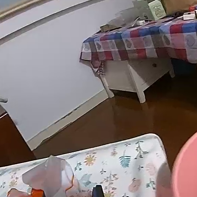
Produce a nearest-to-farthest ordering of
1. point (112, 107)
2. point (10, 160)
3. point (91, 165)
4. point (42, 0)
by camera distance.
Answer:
1. point (91, 165)
2. point (10, 160)
3. point (42, 0)
4. point (112, 107)

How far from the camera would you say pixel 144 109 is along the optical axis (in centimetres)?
147.2

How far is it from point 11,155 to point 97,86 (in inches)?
47.76

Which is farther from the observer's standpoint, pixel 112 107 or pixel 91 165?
pixel 112 107

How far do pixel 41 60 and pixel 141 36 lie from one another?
723 mm

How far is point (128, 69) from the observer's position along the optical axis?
58.36 inches

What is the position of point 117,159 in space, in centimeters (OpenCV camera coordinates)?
(3.3, 10.2, 35.0)

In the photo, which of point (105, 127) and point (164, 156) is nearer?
point (164, 156)

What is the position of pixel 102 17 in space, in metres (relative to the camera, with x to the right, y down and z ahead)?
(0.048, -0.695, 1.755)

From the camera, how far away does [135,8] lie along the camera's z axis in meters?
1.47

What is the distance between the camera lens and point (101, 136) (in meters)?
1.37

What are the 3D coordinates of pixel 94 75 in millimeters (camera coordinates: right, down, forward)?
(-28, -187, 1783)

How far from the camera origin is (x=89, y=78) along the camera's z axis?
69.09 inches

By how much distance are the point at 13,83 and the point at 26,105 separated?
0.607 ft

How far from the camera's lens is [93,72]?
1768mm

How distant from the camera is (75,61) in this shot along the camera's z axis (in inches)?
65.44

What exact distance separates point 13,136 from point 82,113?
108.0 centimetres

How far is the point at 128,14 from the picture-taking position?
4.852 feet

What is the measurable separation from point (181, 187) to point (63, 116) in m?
1.49

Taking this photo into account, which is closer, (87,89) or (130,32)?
(130,32)

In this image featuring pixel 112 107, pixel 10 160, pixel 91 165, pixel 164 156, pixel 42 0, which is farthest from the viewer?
pixel 112 107

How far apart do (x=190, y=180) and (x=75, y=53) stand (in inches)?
59.29

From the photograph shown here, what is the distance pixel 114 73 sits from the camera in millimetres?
1630
